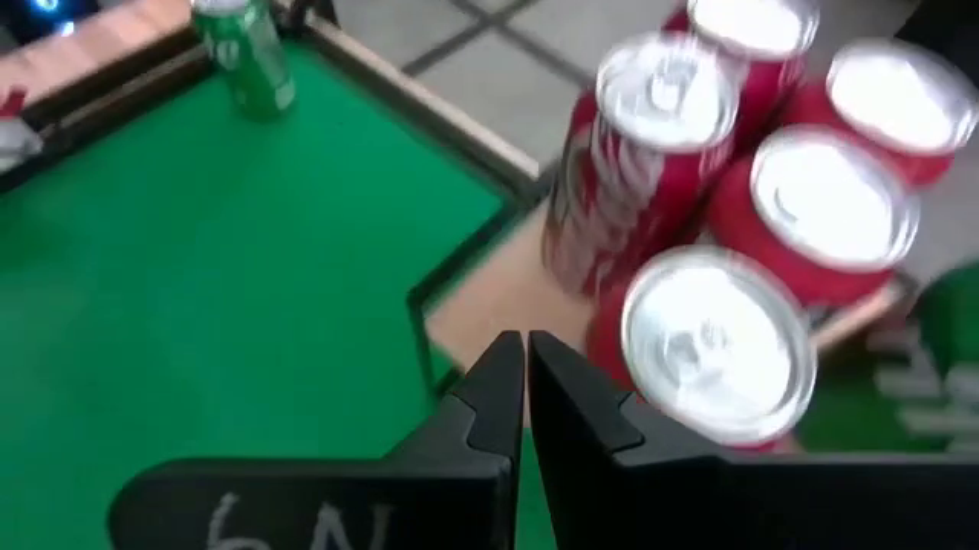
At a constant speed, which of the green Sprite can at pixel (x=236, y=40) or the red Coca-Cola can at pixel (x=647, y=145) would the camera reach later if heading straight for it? the green Sprite can
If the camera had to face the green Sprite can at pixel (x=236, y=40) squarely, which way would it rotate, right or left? left
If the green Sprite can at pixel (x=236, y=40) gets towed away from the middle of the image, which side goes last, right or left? right
